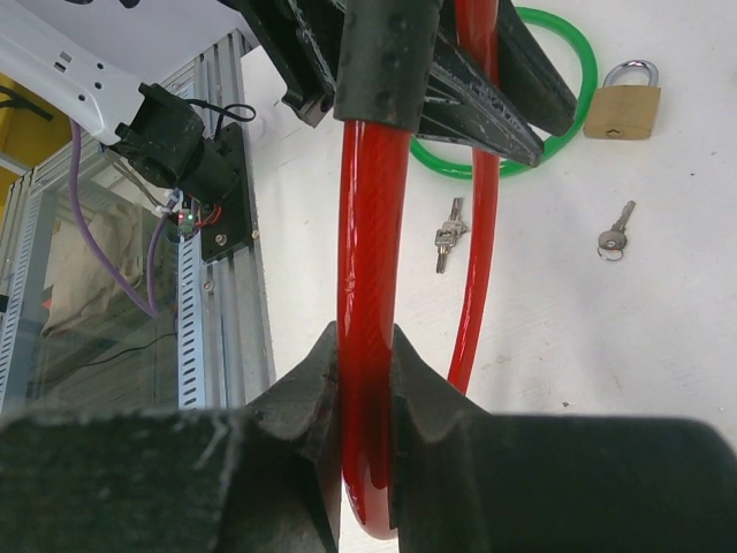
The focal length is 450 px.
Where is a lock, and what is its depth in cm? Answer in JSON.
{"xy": [623, 112], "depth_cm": 34.7}
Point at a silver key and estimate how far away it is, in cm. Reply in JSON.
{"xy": [613, 241], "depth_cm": 32.9}
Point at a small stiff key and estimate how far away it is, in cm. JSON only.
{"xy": [454, 227], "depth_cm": 39.0}
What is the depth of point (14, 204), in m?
0.849
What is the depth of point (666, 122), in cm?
34.4
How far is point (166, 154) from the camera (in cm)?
44.7
